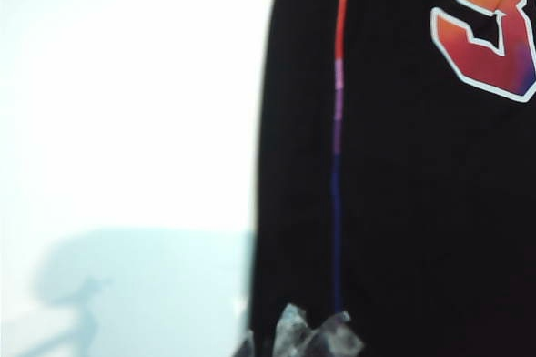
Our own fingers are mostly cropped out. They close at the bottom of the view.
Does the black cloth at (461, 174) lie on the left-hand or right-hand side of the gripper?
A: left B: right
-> B
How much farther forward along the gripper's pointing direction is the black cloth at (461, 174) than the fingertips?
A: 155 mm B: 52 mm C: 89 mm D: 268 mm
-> A
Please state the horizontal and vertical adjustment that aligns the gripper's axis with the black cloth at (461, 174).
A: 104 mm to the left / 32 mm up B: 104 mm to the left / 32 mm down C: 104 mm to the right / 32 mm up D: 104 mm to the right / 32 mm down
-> D
